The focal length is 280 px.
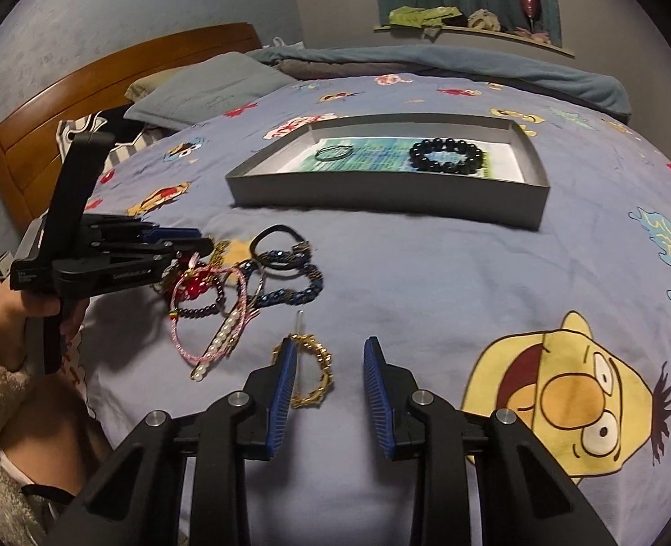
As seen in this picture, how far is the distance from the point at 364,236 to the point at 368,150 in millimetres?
182

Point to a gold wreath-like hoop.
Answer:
(326,372)

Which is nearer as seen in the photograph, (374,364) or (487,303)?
(374,364)

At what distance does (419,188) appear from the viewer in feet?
0.60

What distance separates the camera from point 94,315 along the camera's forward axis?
205mm

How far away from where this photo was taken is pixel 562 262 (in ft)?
0.43

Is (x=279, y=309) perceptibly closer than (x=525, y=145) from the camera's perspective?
Yes

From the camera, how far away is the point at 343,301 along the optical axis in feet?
0.50

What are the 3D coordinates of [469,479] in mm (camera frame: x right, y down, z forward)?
(58, 86, 82)

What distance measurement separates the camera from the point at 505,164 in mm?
236

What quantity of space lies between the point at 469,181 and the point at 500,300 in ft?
0.28

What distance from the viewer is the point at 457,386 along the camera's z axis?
10.7cm

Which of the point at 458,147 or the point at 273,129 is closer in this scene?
the point at 458,147

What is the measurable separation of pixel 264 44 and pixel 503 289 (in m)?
2.22

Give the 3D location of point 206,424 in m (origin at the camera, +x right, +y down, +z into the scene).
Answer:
(-0.036, 0.042, 0.063)

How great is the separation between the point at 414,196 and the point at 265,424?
6.84 inches

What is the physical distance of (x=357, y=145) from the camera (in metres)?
0.34

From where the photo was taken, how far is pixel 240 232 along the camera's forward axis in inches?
9.08
